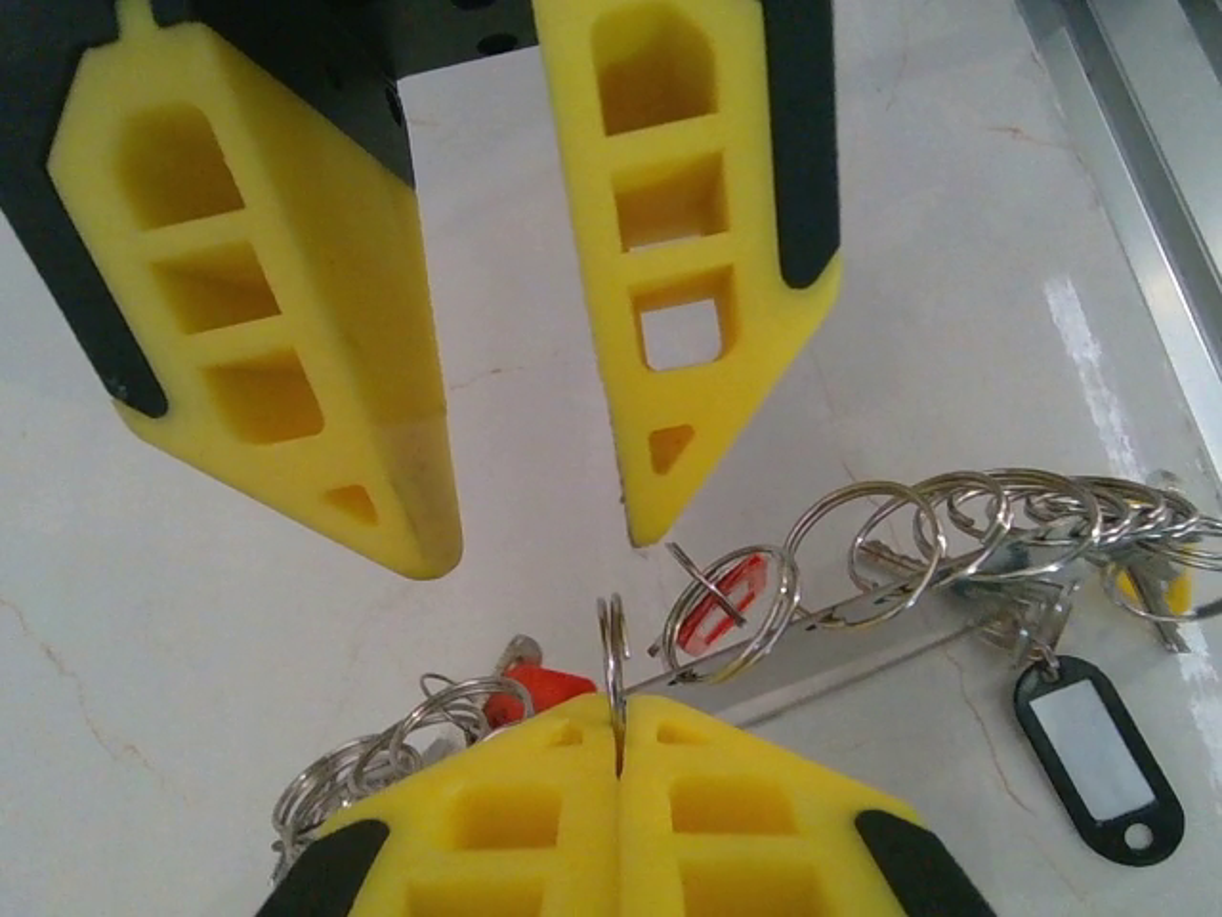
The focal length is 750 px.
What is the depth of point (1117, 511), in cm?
16.7
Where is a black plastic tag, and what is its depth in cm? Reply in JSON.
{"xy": [1110, 782], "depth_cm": 17.5}
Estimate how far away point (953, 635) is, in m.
0.194
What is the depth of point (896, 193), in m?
0.236
